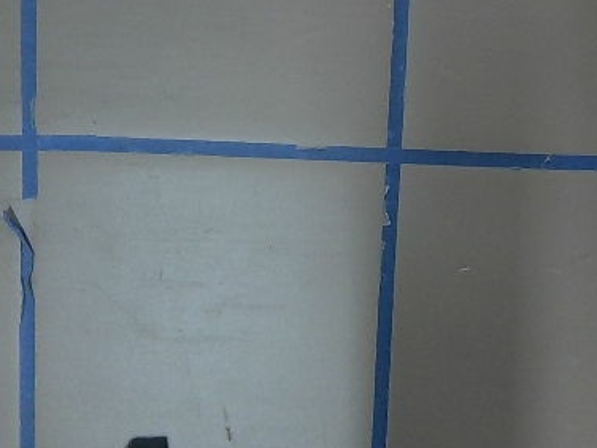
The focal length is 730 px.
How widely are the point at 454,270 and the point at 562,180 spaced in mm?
92

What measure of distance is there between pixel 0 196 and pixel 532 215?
351 millimetres

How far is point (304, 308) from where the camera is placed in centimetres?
49.5

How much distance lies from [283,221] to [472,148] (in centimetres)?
13.3

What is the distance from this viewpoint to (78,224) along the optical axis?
0.494 metres

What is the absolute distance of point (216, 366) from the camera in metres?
0.504

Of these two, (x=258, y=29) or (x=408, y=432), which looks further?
(x=408, y=432)

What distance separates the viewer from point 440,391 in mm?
498

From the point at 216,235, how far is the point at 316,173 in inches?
3.07

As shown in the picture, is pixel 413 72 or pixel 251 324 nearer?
pixel 413 72

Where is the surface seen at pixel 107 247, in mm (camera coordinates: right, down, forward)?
(-127, 15, 496)

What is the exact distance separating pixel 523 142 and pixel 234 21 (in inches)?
8.00

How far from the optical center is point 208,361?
50.3 cm

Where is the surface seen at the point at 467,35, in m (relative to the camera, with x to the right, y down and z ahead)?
(0.109, -0.121, 0.463)

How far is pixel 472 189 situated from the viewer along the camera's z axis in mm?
477

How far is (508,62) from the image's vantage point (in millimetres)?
465

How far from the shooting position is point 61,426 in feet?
1.691

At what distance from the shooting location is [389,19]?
46.4 cm

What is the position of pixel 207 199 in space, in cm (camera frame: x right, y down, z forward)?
(-6.0, -1.6, 48.7)

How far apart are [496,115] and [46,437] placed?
0.372 meters
